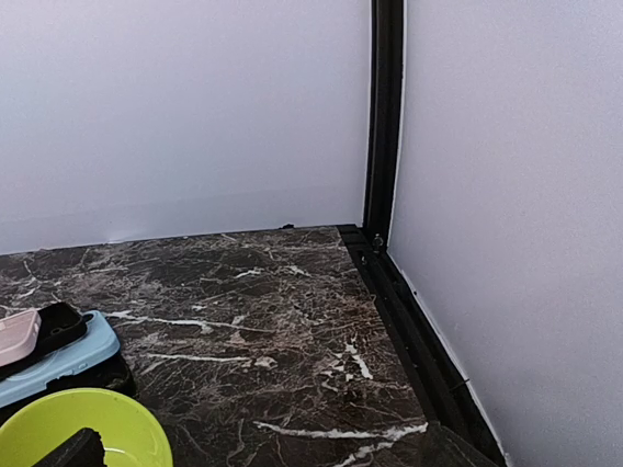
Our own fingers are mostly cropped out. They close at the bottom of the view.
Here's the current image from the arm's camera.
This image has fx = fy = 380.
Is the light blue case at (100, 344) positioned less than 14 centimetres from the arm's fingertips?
no

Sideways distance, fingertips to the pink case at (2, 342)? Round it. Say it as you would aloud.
left twenty centimetres

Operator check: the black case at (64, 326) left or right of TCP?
left

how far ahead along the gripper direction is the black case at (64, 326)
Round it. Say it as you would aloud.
seventeen centimetres

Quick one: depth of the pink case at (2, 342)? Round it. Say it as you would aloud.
twenty-three centimetres

